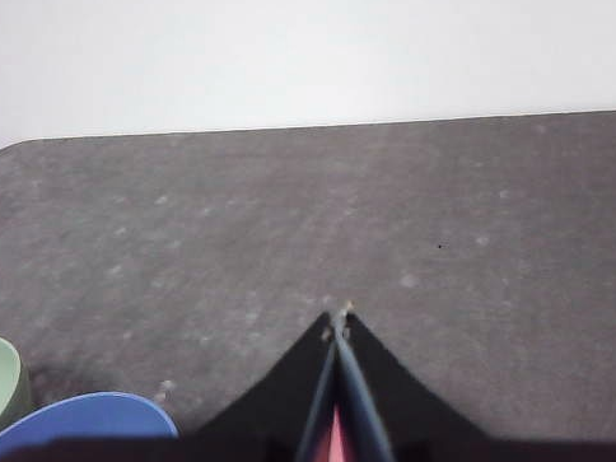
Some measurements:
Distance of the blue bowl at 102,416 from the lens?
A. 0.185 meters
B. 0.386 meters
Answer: B. 0.386 meters
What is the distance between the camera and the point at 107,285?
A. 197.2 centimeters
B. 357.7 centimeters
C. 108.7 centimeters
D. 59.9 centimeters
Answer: D. 59.9 centimeters
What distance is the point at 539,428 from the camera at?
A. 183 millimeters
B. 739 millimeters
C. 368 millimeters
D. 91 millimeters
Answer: C. 368 millimeters
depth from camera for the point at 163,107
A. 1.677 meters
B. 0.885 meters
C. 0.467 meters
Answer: B. 0.885 meters
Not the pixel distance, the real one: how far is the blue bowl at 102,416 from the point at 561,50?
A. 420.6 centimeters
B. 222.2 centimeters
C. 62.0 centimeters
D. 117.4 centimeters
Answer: C. 62.0 centimeters
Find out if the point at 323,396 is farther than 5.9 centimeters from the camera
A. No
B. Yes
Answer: B. Yes
